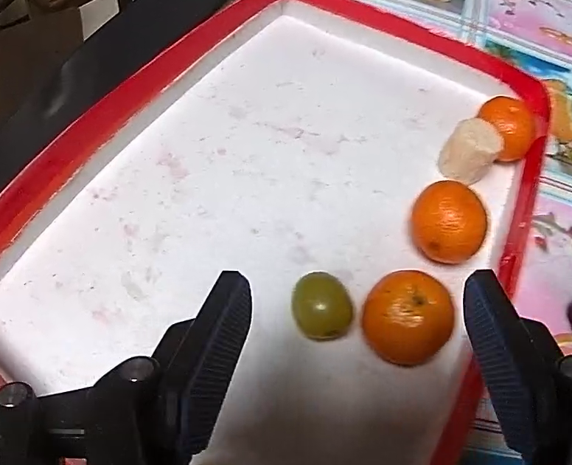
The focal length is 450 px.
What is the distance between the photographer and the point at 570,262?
206 millimetres

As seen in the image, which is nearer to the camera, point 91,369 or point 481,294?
point 481,294

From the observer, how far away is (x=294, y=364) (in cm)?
17.5

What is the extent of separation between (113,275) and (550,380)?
0.173m

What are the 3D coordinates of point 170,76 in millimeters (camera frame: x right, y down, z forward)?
(-68, -86, 242)

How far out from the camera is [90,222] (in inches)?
8.10

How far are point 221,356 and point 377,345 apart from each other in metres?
0.082

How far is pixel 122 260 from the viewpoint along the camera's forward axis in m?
0.196

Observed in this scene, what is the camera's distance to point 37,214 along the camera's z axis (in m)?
0.196

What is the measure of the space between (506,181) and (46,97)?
28.2 centimetres

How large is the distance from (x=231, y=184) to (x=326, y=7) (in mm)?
156

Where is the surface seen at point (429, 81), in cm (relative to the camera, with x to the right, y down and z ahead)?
(9.3, -9.8, 27.4)

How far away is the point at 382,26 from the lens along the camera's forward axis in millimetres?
275

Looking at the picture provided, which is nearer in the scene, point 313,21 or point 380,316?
point 380,316

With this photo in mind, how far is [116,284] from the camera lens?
18.9cm

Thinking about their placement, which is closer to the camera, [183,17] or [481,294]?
[481,294]

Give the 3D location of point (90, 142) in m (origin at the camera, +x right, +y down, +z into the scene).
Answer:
(-0.100, -0.042, 0.211)

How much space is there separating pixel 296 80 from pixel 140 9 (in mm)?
149

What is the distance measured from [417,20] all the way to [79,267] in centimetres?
29.9

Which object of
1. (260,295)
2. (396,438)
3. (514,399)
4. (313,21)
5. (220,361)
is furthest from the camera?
(313,21)

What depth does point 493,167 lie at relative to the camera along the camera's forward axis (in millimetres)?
233

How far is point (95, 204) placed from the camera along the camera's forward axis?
0.211 meters

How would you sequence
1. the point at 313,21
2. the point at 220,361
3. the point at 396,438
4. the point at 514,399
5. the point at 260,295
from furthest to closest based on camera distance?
the point at 313,21 > the point at 260,295 > the point at 396,438 > the point at 220,361 > the point at 514,399
